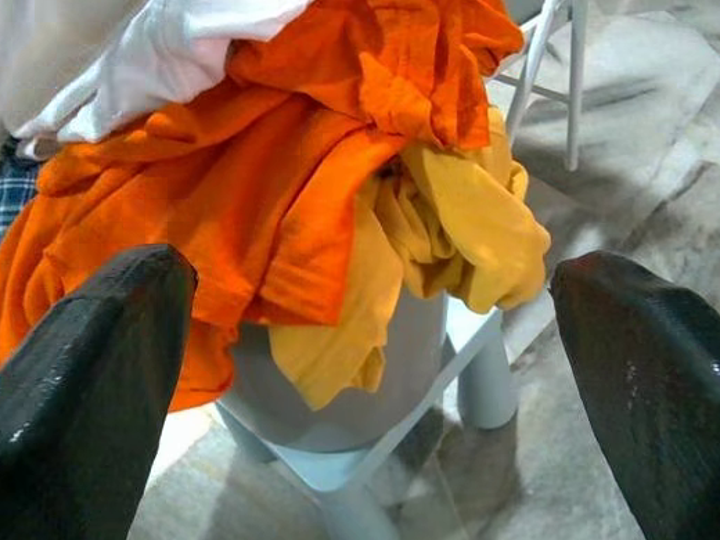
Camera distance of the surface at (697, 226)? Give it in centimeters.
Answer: 101.0 cm
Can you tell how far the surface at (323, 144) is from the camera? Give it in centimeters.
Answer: 27.1 cm
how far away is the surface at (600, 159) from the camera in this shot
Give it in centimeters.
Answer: 114.8 cm
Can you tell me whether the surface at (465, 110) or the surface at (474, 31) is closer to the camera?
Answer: the surface at (465, 110)
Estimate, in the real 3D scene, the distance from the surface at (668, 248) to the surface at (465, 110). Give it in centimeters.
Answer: 87.6 cm
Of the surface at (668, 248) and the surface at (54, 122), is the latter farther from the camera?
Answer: no
